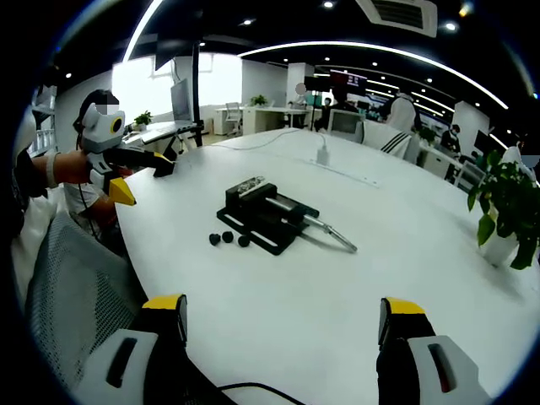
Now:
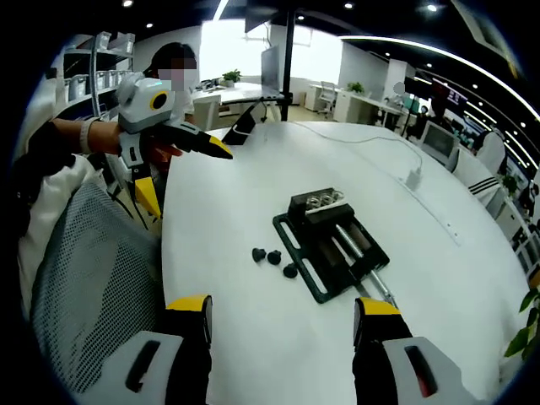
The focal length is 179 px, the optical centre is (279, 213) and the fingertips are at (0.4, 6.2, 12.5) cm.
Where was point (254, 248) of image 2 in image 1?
[210, 235]
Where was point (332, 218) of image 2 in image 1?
[260, 194]
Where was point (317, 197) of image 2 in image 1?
[245, 184]
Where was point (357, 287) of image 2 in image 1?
[301, 236]
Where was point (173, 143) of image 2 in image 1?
[124, 165]
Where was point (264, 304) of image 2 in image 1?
[232, 270]
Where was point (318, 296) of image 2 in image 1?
[272, 250]
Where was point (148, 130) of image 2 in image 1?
[107, 151]
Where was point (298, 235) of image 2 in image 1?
[239, 218]
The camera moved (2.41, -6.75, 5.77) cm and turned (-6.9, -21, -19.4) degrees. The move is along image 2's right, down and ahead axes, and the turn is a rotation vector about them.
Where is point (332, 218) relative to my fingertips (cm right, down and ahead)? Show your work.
Same point in image 1: (260, 194)
Lens distortion: small
With the camera's turn undone = (260, 194) rotated by (6.9, 21, 19.4) degrees = (338, 177)
Shift in y = 177 - 218 = -41 px
Pixels from centre = 177 - 213 = -36 px
Depth = (focal length * move down - pixels from centre * move ahead) / shift = (179 * (-6.75) - (-36) * 5.77) / (-41) = (-1208.25 - (-207.72)) / (-41) = -1000.53 / (-41) = 24.4 cm
Right of the camera: about 7.4 cm
Down from the camera: about 0.8 cm
From the fingertips = (right, down, depth) - fingertips = (7.4, 0.8, 24.4) - (0.4, 6.2, 12.5) = (7.0, -5.4, 11.9) cm
If I closed now, would that point be between the fingertips? no
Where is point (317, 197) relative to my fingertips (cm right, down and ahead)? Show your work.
Same point in image 1: (245, 184)
Lens distortion: small
With the camera's turn undone = (245, 184) rotated by (6.9, 21, 19.4) degrees = (326, 162)
Shift in y = 162 - 197 = -35 px
Pixels from centre = 162 - 213 = -51 px
Depth = (focal length * move down - pixels from centre * move ahead) / shift = (179 * (-6.75) - (-51) * 5.77) / (-35) = (-1208.25 - (-294.27)) / (-35) = -913.98 / (-35) = 26.1 cm
Right of the camera = (x - centre x) * depth / focal length = (317 - 279) * 26.1 / 179 = 5.5 cm
Down from the camera = (y - centre y) * depth / focal length = (197 - 213) * 26.1 / 179 = -2.3 cm
From the fingertips = (right, down, depth) - fingertips = (5.5, -2.3, 26.1) - (0.4, 6.2, 12.5) = (5.1, -8.5, 13.6) cm
If I closed now, would that point be between the fingertips? no
